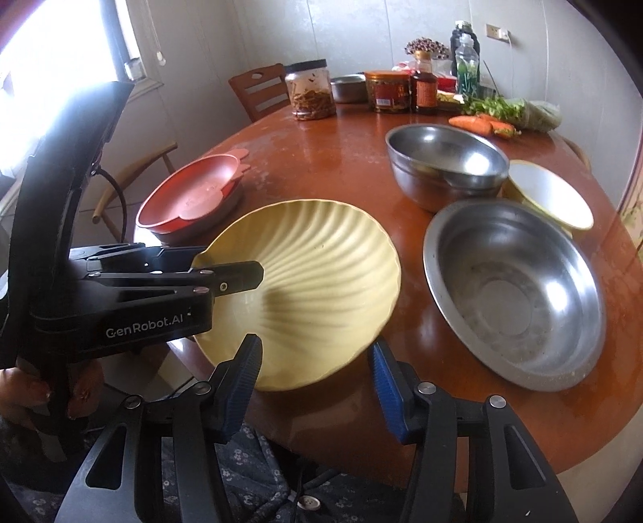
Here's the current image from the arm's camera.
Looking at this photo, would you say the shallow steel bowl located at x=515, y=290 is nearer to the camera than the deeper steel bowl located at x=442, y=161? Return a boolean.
True

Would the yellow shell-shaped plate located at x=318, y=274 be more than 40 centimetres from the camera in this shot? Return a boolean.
False

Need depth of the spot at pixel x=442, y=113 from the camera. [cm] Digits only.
43.0

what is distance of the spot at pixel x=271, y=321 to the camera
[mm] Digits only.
163

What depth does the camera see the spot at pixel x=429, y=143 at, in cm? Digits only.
21.6

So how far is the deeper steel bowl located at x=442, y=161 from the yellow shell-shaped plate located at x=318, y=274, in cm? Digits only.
17.7

